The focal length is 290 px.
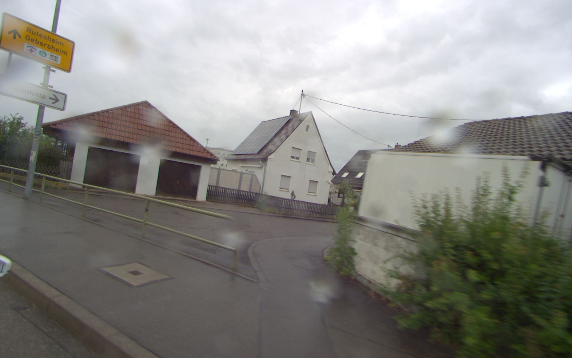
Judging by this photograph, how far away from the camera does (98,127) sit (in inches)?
604

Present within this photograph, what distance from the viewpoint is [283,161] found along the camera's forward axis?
1016 inches

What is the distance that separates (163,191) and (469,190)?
16.5 metres

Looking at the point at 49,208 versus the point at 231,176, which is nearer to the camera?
the point at 49,208

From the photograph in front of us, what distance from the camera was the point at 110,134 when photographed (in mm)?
15572

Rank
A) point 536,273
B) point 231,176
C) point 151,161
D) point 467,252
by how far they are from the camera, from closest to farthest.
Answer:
1. point 536,273
2. point 467,252
3. point 151,161
4. point 231,176

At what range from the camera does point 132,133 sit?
16269 mm

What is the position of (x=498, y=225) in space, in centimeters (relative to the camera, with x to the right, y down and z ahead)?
(239, 42, 331)

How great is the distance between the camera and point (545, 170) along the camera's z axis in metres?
3.79

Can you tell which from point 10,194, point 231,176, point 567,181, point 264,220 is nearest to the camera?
point 567,181

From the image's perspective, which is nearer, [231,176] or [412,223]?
[412,223]

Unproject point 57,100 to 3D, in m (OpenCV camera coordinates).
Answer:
(-6.65, -2.41, 8.49)

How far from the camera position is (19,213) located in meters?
6.52

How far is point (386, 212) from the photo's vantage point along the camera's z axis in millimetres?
5858

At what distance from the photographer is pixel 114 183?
52.8 feet

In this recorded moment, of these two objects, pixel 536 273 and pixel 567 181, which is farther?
pixel 567 181

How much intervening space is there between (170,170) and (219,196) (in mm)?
6151

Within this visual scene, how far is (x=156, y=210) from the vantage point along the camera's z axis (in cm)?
1153

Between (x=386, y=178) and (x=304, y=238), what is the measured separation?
487 cm

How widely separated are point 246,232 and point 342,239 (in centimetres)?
491

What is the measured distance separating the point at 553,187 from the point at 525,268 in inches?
77.9

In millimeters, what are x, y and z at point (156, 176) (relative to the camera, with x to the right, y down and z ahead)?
(-7569, -574, 17044)

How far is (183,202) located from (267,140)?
42.6ft
